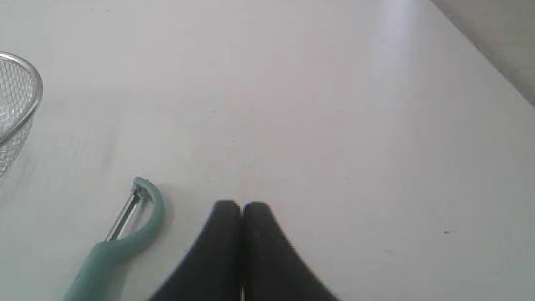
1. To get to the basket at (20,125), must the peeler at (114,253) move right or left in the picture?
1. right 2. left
2
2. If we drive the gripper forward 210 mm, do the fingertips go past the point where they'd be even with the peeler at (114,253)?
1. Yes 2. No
1
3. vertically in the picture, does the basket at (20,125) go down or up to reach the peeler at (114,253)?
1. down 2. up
1
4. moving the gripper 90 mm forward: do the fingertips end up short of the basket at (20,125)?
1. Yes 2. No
1
